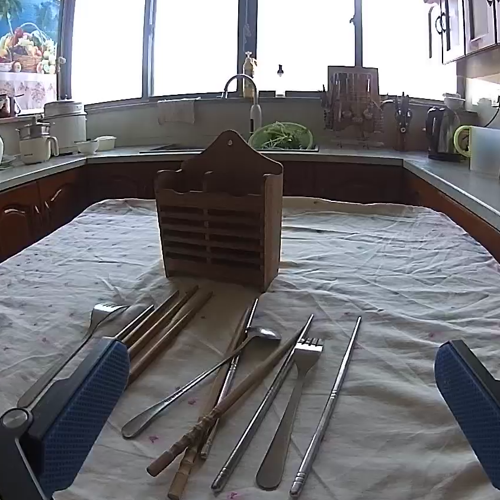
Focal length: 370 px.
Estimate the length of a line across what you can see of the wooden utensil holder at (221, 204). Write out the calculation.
True size ≈ 18.8 cm
Opposite edges: (215, 279), (220, 134)
Apparent size = sqrt((220 - 215)^2 + (279 - 134)^2) = 145 px
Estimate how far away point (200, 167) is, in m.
0.48
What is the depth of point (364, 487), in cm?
17.8
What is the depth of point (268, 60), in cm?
201.1
